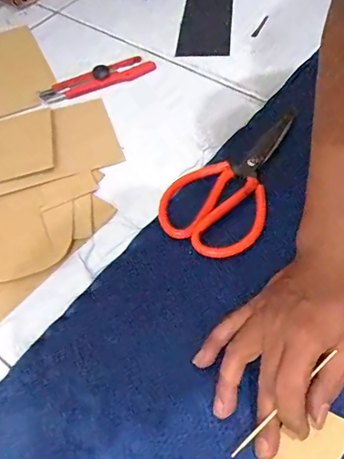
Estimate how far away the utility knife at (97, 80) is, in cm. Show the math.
Edge pixels: (39, 97), (153, 62)
Physical size across the line of sight ≈ 15.9 cm
Apparent size = √((153 - 39)² + (97 - 62)²) = 119 px
Focal length ≈ 420 px
Distance = focal length × physical size / apparent size = 420 × 15.9 / 119 = 56.1 cm
